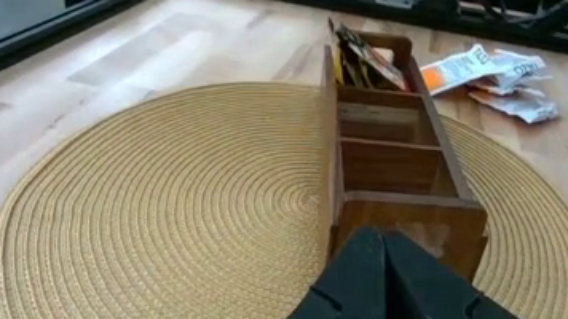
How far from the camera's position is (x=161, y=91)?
0.458 metres

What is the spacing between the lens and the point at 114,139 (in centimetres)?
38.9

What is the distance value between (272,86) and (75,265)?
0.251 m

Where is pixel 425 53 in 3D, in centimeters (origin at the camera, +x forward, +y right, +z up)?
(59.3, 16.6, 12.4)

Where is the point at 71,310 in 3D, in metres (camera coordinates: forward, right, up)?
(0.257, -0.101, -0.072)

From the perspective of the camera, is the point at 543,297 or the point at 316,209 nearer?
the point at 543,297

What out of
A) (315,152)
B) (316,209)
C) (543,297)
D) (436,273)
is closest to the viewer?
(436,273)

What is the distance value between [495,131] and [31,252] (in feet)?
1.195

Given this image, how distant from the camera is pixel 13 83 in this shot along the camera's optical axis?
453 millimetres

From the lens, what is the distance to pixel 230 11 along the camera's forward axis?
0.654 metres

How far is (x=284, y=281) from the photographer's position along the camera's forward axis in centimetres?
27.8

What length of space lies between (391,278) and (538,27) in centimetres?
68.4

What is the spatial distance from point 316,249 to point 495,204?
0.137 m

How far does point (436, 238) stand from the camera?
24.0 centimetres

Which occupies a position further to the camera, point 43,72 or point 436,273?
point 43,72

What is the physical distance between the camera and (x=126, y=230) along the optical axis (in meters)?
0.306

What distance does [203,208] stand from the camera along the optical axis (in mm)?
328

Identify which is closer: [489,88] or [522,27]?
[489,88]

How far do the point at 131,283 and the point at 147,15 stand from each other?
0.428m

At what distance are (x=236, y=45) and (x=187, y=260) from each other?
32.4cm

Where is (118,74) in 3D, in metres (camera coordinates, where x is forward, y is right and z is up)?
(0.482, -0.147, 0.077)

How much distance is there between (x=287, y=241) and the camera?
0.306 meters

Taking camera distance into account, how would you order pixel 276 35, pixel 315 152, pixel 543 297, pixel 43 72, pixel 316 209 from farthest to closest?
1. pixel 276 35
2. pixel 43 72
3. pixel 315 152
4. pixel 316 209
5. pixel 543 297
